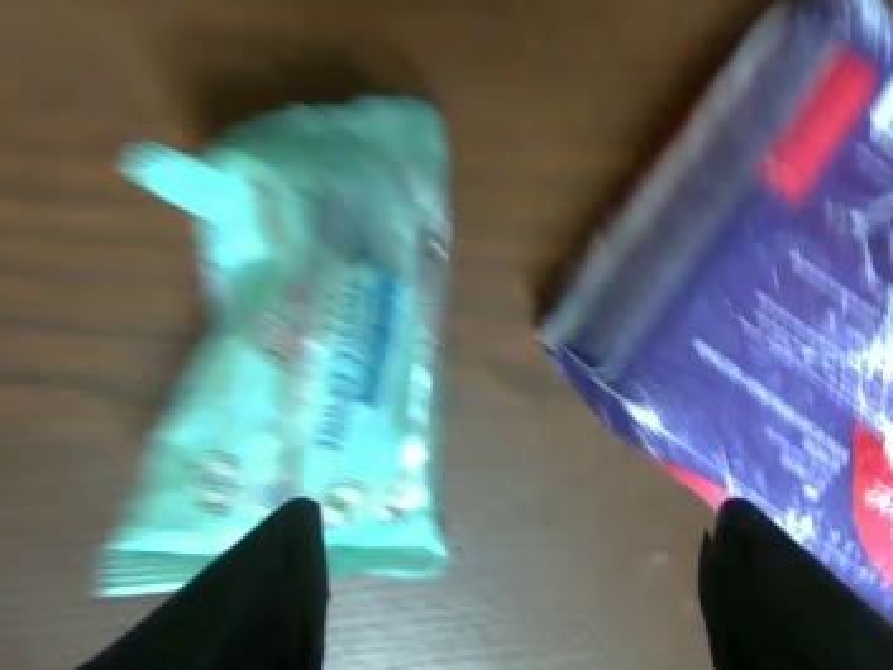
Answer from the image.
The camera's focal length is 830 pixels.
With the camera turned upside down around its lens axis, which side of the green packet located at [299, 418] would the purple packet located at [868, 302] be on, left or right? Left.
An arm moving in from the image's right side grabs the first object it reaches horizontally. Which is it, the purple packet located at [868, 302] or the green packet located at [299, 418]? The purple packet.
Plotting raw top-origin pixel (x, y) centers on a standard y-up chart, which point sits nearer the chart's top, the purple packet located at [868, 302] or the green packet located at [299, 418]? The green packet.
